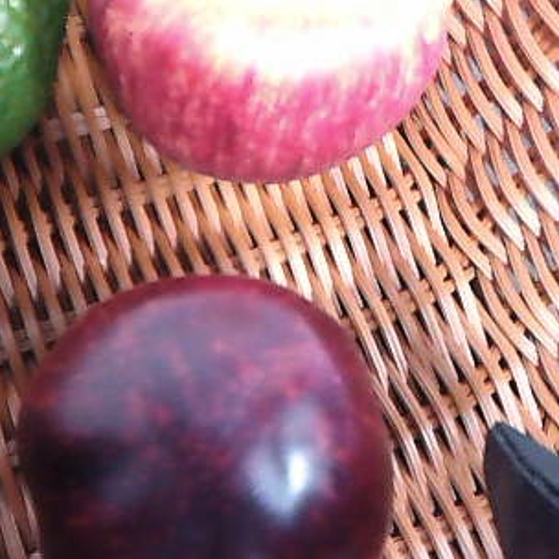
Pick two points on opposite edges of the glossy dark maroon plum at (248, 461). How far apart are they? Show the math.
Actual span ≈ 5.3 cm
Opposite edges: (34, 514), (385, 428)
Span in pixels = √((385 - 34)² + (514 - 428)²) = 361 px
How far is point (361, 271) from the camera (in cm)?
18.8
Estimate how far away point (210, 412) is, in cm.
11.2
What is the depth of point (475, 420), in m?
0.180
